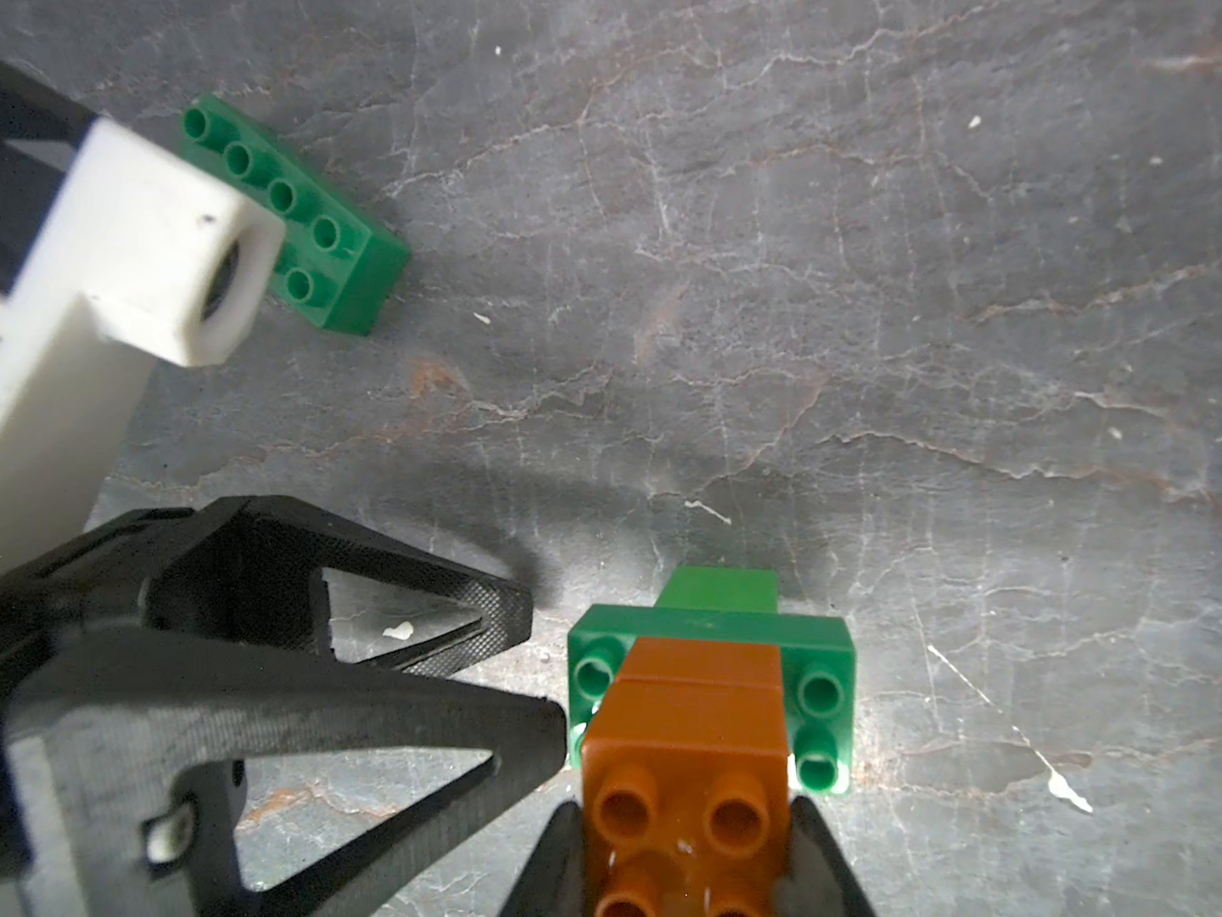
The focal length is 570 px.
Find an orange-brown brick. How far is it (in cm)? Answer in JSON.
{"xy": [686, 749], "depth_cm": 8.5}
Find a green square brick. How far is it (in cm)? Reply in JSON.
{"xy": [816, 646], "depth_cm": 12.1}
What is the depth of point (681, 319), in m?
0.172
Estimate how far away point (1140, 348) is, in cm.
15.5
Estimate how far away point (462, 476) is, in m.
0.189
